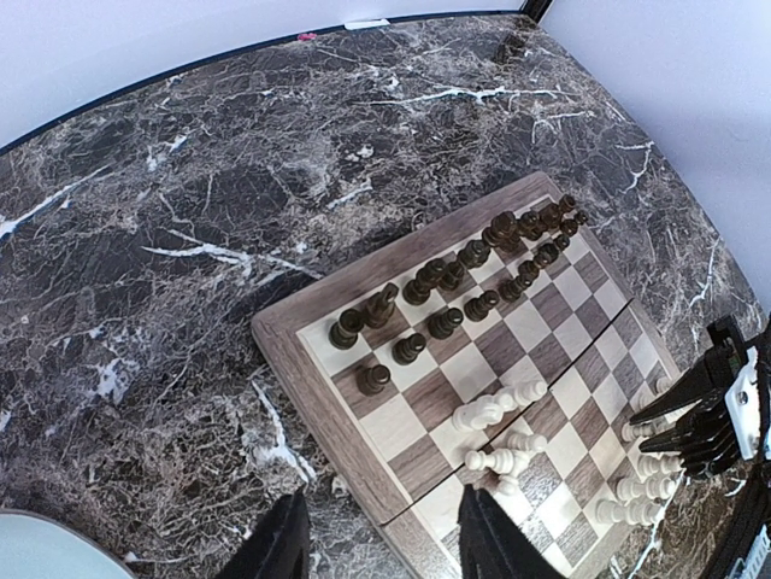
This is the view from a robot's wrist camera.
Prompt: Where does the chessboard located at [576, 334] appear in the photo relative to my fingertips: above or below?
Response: above

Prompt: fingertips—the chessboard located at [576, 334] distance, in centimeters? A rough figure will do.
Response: 25

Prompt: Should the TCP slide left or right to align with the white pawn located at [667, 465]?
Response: right

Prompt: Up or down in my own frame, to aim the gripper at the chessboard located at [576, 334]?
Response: down

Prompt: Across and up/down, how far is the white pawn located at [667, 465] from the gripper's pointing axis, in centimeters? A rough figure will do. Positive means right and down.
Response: [21, 13]

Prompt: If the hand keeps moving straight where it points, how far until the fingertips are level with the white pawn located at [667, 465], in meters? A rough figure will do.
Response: 0.10

